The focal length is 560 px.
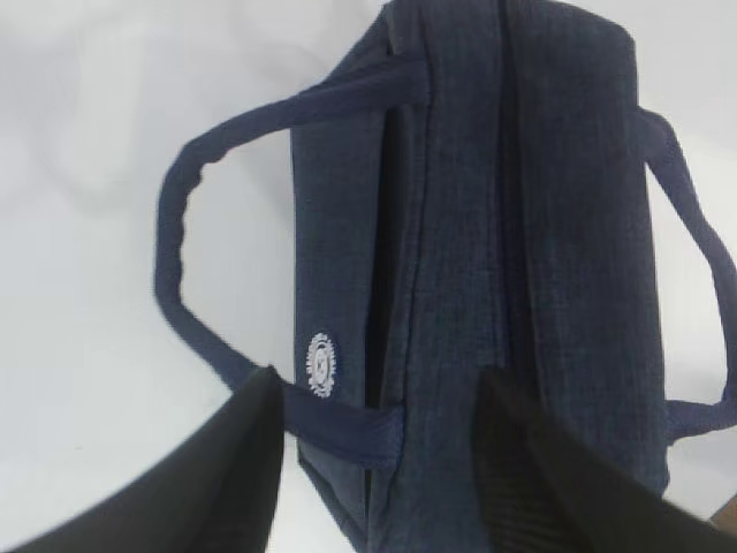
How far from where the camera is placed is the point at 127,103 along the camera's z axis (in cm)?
33.4

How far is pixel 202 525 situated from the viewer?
0.066 metres

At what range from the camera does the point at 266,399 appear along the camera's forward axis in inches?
3.97

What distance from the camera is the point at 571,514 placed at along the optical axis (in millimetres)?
70

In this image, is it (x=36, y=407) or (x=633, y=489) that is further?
(x=36, y=407)

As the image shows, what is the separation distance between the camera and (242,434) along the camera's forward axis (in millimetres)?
89

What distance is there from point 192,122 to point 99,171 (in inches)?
2.34

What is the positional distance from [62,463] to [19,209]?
14.1 cm

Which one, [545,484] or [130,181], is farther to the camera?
[130,181]

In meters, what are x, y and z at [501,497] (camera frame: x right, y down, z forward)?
(0.023, 0.041, 0.099)

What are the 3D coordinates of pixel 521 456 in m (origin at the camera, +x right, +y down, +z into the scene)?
(0.024, 0.031, 0.089)

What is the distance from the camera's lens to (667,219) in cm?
37.6

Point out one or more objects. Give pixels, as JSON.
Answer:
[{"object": "small white round logo", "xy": [320, 363]}]

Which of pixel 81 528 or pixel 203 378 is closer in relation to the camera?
pixel 81 528

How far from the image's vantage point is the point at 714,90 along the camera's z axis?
0.395 m

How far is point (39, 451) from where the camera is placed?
307 millimetres

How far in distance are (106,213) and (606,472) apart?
1.016ft

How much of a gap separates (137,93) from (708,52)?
1.250 ft
